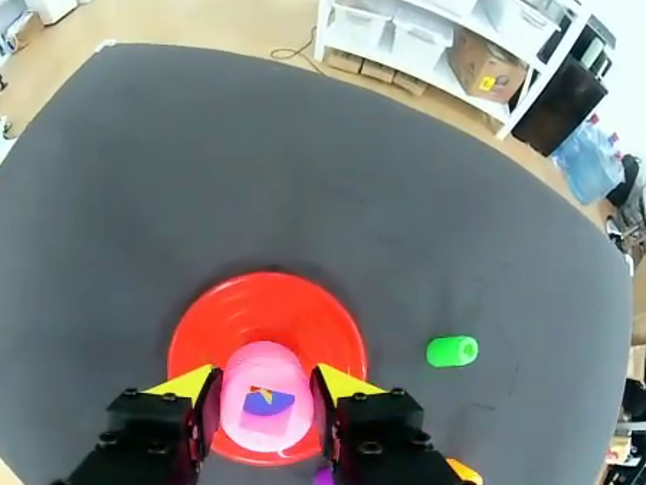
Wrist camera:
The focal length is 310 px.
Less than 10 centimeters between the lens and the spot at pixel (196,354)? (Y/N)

N

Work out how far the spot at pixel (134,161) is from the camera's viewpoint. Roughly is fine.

It's about 30 centimeters away.

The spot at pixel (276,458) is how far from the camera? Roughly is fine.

About 20 centimeters.

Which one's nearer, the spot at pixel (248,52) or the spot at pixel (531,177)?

Pretty sure it's the spot at pixel (531,177).

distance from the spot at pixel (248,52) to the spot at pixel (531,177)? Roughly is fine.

Looks like 161 centimeters.

